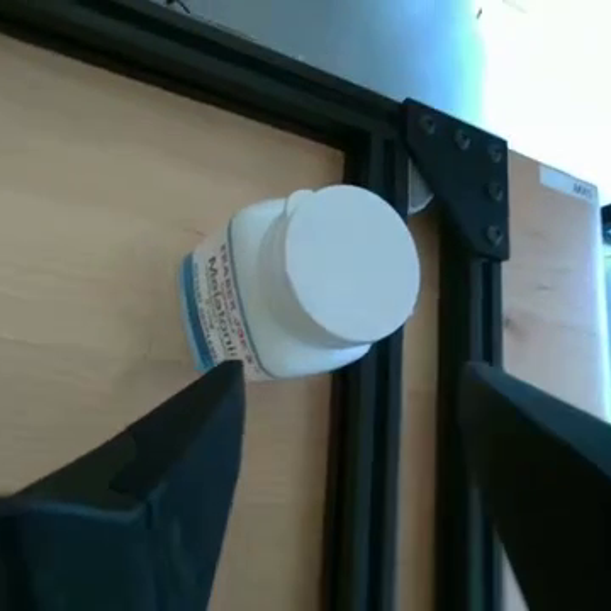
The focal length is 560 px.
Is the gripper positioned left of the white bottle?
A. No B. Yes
A.
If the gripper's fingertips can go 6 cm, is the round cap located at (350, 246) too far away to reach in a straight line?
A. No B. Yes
A.
